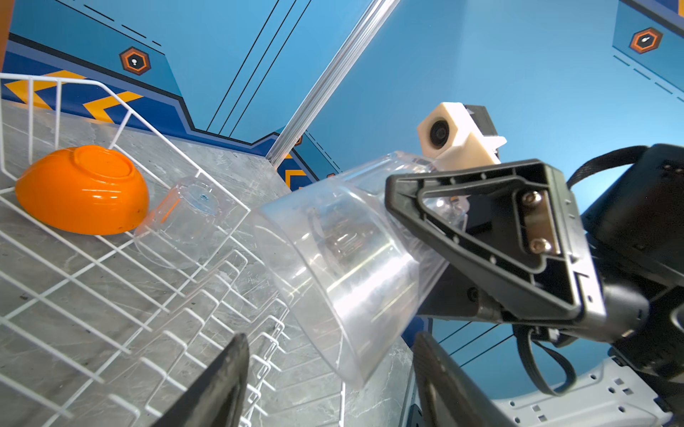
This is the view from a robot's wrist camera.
If I push the orange bowl at (82, 190) from its left side, will it move toward the centre or away from the centre of the photo?
Answer:
Toward the centre.
If someone accidentally deleted half the image and the orange bowl at (82, 190) survived, which half went, left or right?
Answer:
Right.
